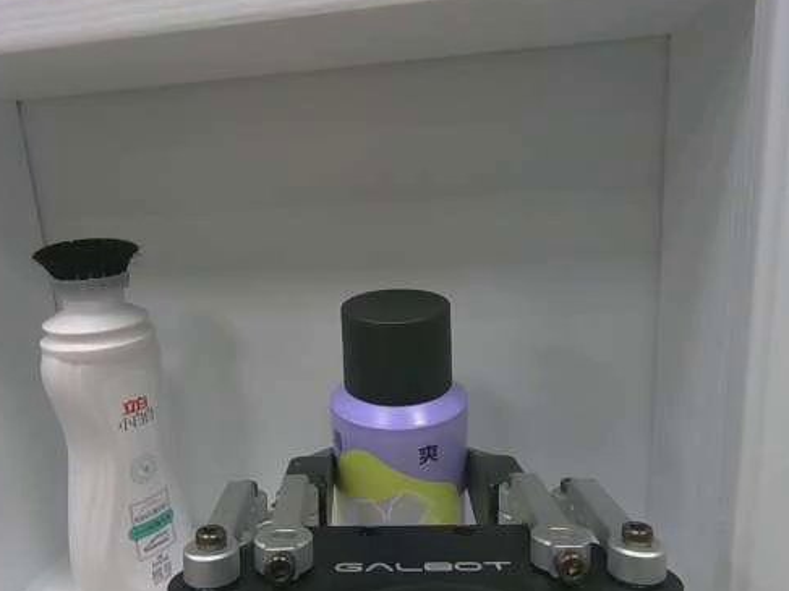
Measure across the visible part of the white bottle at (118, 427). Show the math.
True span ~ 3.4 cm
Edges: (64, 437), (161, 421)
Span in pixels = sqrt((161 - 64)**2 + (437 - 421)**2) = 98 px
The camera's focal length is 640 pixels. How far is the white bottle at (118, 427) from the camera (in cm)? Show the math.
Distance = focal length * true span / span in pixels = 640 * 3.4 / 98 = 22.2 cm
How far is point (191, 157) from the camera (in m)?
0.27
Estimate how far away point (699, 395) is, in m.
0.19
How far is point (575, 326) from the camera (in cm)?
25.4
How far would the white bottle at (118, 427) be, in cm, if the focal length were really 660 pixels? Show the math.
Distance = focal length * true span / span in pixels = 660 * 3.4 / 98 = 22.9 cm
